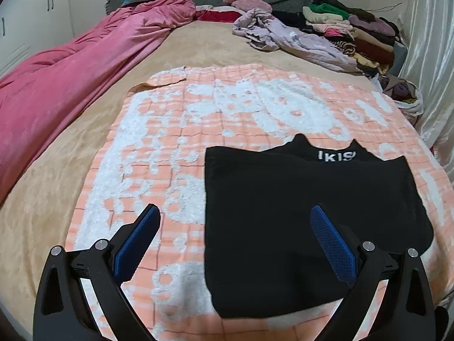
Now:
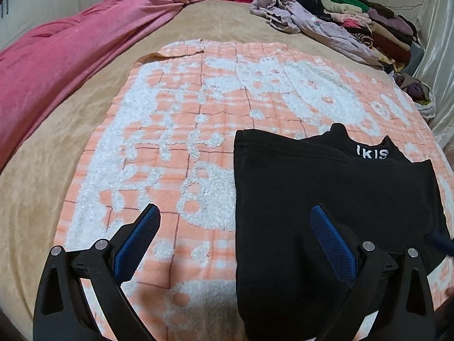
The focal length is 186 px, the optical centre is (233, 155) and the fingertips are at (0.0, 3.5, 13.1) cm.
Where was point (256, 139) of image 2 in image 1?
[220, 154]
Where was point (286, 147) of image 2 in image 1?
[246, 158]
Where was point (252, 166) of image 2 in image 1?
[218, 175]
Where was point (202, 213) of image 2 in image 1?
[181, 212]
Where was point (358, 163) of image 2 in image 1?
[319, 166]
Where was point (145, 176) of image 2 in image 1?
[139, 187]
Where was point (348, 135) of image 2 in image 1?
[309, 143]
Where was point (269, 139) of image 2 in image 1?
[232, 153]
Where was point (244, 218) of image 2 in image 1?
[211, 214]
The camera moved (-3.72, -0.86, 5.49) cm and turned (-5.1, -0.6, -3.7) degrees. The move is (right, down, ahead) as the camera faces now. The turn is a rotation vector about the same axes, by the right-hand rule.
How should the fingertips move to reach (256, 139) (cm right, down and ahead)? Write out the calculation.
In image 1: (220, 154)
Lens distortion: small
With the camera's turn undone = (220, 154) rotated by (5.1, 0.6, 3.7) degrees = (223, 137)
Parallax in x = 223 − 256 = -33 px
Pixels from centre = 223 − 233 = -10 px
Depth = (focal length × move right − pixels from centre × move ahead) ÷ parallax = (186 × (-3.72) − (-10) × 5.49) ÷ (-33) = (-691.92 − (-54.9)) ÷ (-33) = -637.02 ÷ (-33) = 19.3 cm
Right of the camera = (x − centre x) × depth ÷ focal length = (256 − 233) × 19.3 ÷ 186 = 2.4 cm
Down from the camera = (y − centre y) × depth ÷ focal length = (139 − 155) × 19.3 ÷ 186 = -1.7 cm
Offset = (right, down, depth) − fingertips = (2.4, -1.7, 19.3) − (0.0, 3.5, 13.1) = (2.4, -5.2, 6.2) cm
Between the fingers? no
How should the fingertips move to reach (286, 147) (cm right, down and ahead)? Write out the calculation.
In image 1: (246, 158)
Lens distortion: small
With the camera's turn undone = (246, 158) rotated by (5.1, 0.6, 3.7) degrees = (248, 142)
Parallax in x = 248 − 286 = -38 px
Pixels from centre = 248 − 233 = 15 px
Depth = (focal length × move right − pixels from centre × move ahead) ÷ parallax = (186 × (-3.72) − 15 × 5.49) ÷ (-38) = (-691.92 − 82.35) ÷ (-38) = -774.27 ÷ (-38) = 20.4 cm
Right of the camera = (x − centre x) × depth ÷ focal length = (286 − 233) × 20.4 ÷ 186 = 5.8 cm
Down from the camera = (y − centre y) × depth ÷ focal length = (147 − 155) × 20.4 ÷ 186 = -0.9 cm
Offset = (right, down, depth) − fingertips = (5.8, -0.9, 20.4) − (0.0, 3.5, 13.1) = (5.8, -4.4, 7.3) cm
Between the fingers? no
